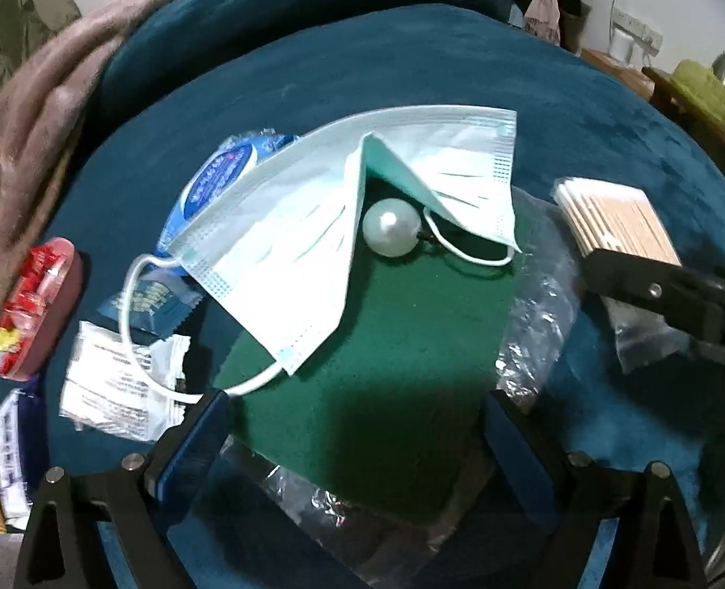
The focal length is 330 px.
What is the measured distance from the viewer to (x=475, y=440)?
10.5 centimetres

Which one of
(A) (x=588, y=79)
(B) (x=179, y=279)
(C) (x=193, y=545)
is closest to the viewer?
(C) (x=193, y=545)

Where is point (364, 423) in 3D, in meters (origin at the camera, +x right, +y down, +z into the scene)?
(0.001, 0.047, 0.112)

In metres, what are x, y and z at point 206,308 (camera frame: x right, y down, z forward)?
(-0.082, 0.007, 0.156)

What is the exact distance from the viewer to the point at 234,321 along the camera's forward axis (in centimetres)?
15.1

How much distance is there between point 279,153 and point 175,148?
0.756ft

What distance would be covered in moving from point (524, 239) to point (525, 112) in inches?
5.60

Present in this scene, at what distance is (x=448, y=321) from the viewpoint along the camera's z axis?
0.125m

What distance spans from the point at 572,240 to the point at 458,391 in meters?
0.102

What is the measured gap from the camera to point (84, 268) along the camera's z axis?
210 millimetres

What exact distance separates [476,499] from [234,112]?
0.366 m

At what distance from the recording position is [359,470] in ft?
0.343

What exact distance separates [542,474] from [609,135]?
261 mm

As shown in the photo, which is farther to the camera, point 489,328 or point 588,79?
point 588,79

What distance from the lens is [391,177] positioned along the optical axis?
12.5 centimetres

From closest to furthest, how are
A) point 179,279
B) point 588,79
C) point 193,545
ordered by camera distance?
point 193,545
point 179,279
point 588,79

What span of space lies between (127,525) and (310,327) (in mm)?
89

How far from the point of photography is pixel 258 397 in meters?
0.121

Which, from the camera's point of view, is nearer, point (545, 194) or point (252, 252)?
point (252, 252)

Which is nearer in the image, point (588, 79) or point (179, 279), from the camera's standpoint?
point (179, 279)

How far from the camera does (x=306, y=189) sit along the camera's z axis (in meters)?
0.137

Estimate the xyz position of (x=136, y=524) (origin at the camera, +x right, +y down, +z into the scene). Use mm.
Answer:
(-47, 47, 41)

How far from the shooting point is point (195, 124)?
289mm
